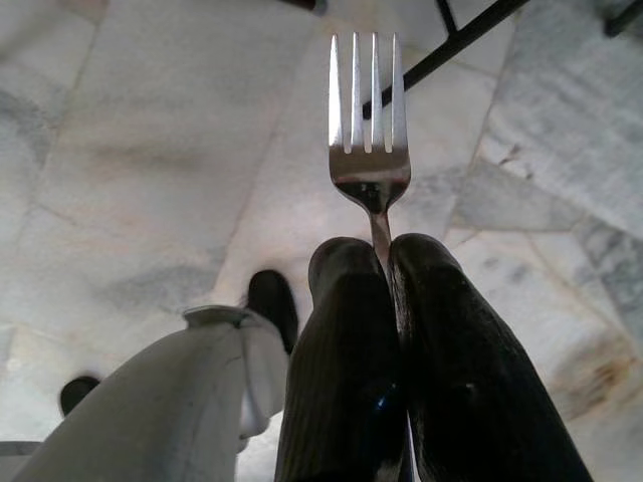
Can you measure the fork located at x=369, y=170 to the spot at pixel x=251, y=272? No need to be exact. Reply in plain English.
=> My estimate is 537 mm.
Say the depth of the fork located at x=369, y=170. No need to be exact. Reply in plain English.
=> Estimated at 115 mm.
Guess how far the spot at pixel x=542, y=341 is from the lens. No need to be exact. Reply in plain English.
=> About 664 mm.
